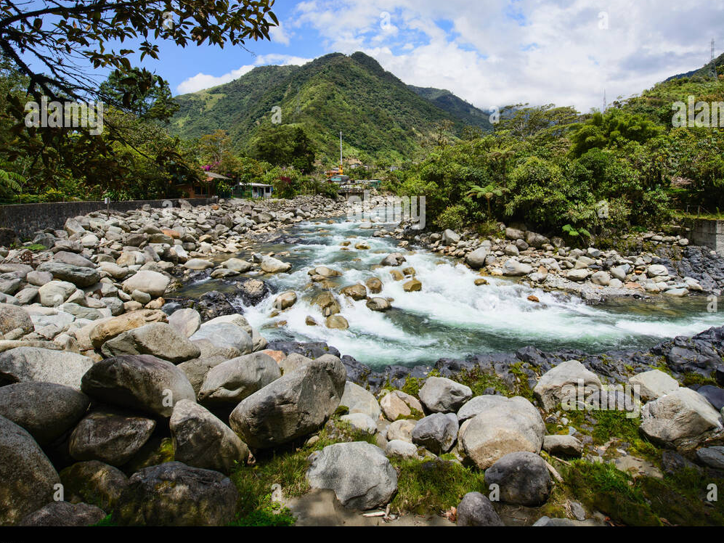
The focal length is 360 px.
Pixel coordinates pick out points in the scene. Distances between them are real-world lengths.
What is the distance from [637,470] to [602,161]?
14819 millimetres

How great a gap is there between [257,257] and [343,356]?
866 centimetres

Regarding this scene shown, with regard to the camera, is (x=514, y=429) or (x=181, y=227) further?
(x=181, y=227)

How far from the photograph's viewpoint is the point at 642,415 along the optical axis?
15.5 feet

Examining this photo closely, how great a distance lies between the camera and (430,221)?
19.6 meters

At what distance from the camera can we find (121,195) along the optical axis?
21324mm

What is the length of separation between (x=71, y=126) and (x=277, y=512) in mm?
3452

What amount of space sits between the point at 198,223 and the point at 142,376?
58.2 ft

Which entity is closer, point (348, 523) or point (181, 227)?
point (348, 523)

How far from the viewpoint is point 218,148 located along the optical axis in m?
34.3

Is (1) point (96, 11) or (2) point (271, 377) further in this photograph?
(2) point (271, 377)

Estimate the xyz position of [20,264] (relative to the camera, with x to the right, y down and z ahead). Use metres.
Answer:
(-8.69, -0.25, 9.80)

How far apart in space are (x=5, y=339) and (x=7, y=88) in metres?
14.1

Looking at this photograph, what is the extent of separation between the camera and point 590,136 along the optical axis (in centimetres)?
2097

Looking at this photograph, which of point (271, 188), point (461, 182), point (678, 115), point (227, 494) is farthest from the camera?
point (271, 188)

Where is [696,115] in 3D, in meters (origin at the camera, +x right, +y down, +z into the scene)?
(21.69, -10.09, 20.72)

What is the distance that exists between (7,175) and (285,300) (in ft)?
32.9

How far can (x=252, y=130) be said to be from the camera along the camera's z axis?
77.6 m

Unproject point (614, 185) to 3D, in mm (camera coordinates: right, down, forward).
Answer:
(11107, -3799, 14540)

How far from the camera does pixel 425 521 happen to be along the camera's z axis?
3312 mm

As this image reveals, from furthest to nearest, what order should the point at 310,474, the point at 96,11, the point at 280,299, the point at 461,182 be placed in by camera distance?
the point at 461,182 > the point at 280,299 > the point at 310,474 > the point at 96,11

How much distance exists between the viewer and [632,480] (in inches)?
150

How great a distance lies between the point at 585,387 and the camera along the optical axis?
17.5 feet
